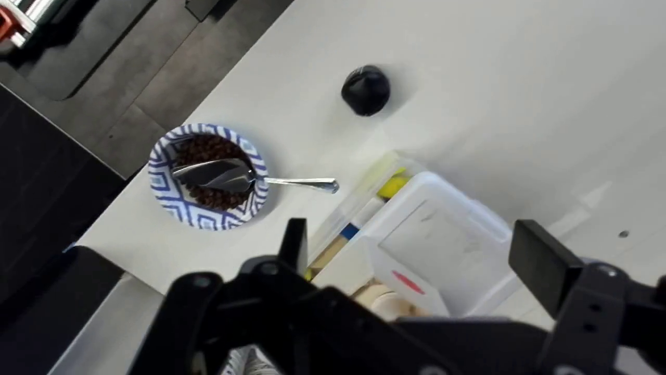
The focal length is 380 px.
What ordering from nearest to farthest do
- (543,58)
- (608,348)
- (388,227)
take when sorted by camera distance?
(608,348), (388,227), (543,58)

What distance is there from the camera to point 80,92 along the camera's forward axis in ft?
4.454

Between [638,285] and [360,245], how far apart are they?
320 mm

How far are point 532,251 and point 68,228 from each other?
5.994ft

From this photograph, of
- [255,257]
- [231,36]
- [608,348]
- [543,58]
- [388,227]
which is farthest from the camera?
[231,36]

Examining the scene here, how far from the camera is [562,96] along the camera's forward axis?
48.8 centimetres

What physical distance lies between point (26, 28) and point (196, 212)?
0.281 m

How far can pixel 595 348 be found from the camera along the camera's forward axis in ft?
0.251

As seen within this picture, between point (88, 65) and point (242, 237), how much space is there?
0.299 meters

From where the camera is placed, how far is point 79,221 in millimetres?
1539

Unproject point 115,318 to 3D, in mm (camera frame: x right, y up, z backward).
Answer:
(-314, -184, -543)

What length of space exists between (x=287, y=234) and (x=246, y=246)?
0.458 m

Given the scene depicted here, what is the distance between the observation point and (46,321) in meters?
0.456

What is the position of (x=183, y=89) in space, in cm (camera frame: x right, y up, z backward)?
(-54.2, 35.4, -136.1)

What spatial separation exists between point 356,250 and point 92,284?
1.269 feet

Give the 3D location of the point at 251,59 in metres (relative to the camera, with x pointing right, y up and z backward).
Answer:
(-0.104, 0.159, -0.467)

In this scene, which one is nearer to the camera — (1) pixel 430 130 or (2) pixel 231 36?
(1) pixel 430 130

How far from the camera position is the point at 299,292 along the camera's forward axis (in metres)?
0.100

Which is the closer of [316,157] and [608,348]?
[608,348]

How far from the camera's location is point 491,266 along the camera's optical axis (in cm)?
44.8

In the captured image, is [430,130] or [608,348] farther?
[430,130]

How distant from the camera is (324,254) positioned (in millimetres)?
577

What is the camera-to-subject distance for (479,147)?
0.515 m
